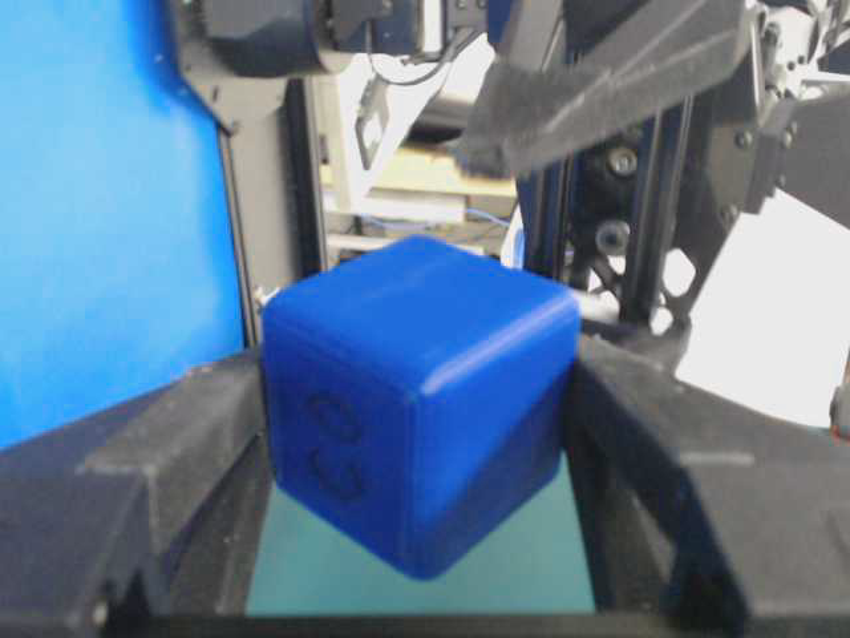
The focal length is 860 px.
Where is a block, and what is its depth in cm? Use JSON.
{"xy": [417, 362], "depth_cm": 12.1}
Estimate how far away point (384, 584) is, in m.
0.63
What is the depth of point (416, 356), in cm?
12.2
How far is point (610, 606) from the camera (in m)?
0.12
